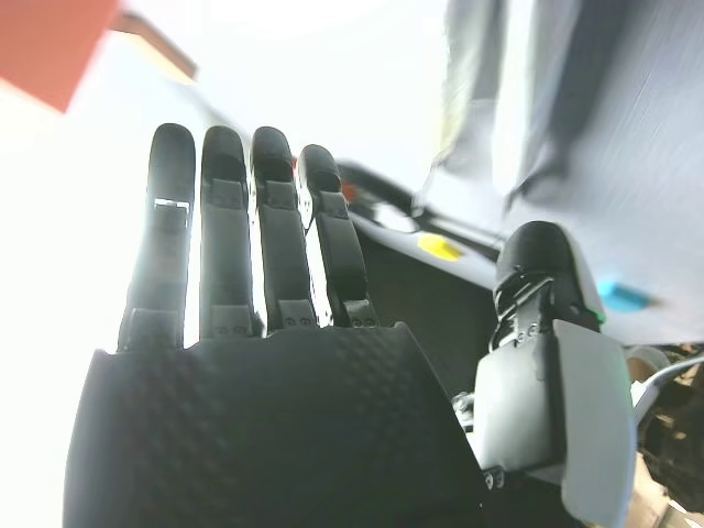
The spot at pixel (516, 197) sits 10.8 inches from the camera.
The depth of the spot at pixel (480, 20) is 5.1 inches.
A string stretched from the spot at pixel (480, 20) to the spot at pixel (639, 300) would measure 13.0 inches.
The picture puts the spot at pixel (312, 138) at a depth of 14.0 inches.
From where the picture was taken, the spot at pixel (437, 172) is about 11.8 inches away.
